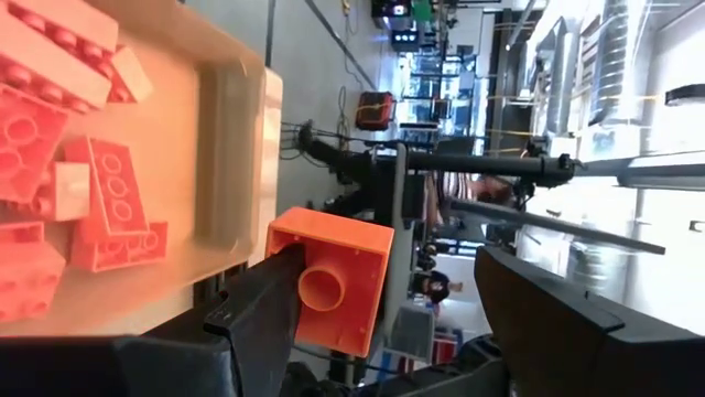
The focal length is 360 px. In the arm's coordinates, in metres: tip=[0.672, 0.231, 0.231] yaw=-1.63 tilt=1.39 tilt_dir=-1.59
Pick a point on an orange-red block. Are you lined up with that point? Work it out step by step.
Orange-red block: at (33, 120)
Going straight down, the gripper lands at: (366, 262)
Gap right in the picture ≈ 0.040 m (measured in the arm's xy plane; from this camera angle, the point appears left of the landing spot)
Gap up in the picture ≈ 0.037 m
Picture right, in the arm's axes = (cos(yaw), sin(yaw)) = (cos(-1.63), sin(-1.63)) = (-0.059, -0.998)
Picture up, in the arm's axes = (-sin(yaw), cos(yaw)) = (0.998, -0.059)
Move = gap right · picture right + gap up · picture up = 0.040 · (-0.059, -0.998) + 0.037 · (0.998, -0.059) = (0.035, -0.042) m
Goal = tip + move = (0.672, 0.231) + (0.035, -0.042) = (0.707, 0.189) m
Length of the move = √(0.035² + (-0.042)²) = 0.055 m
Lined up (within 0.02 m)? 0.055 ≥ 0.02, so no
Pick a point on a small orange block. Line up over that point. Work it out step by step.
Small orange block: at (33, 263)
Going straight down, the gripper lands at: (366, 262)
Gap right in the picture ≈ 0.022 m (measured in the arm's xy plane; from this camera angle, the point appears left of the landing spot)
Gap up in the picture ≈ -0.027 m
Picture right, in the arm's axes = (cos(yaw), sin(yaw)) = (cos(-1.63), sin(-1.63)) = (-0.059, -0.998)
Picture up, in the arm's axes = (-sin(yaw), cos(yaw)) = (0.998, -0.059)
Move = gap right · picture right + gap up · picture up = 0.022 · (-0.059, -0.998) + (-0.027) · (0.998, -0.059) = (-0.028, -0.020) m
Goal = tip + move = (0.672, 0.231) + (-0.028, -0.020) = (0.644, 0.211) m
Length of the move = √((-0.028)² + (-0.020)²) = 0.034 m
Lined up before moving (within 0.02 m)? 0.034 ≥ 0.02, so no
